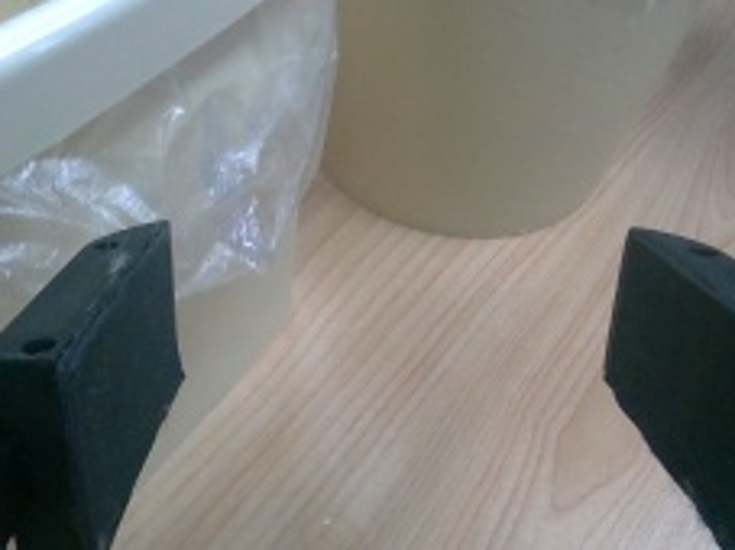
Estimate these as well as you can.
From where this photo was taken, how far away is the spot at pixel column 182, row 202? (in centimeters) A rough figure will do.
12 cm
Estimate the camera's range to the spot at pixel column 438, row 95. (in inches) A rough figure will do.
9 in
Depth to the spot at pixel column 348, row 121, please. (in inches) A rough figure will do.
10 in
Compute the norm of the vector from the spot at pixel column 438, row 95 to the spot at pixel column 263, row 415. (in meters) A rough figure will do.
0.12 m
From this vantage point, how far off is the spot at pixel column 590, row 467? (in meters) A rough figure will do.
0.22 m
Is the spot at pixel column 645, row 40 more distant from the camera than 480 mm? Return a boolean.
false
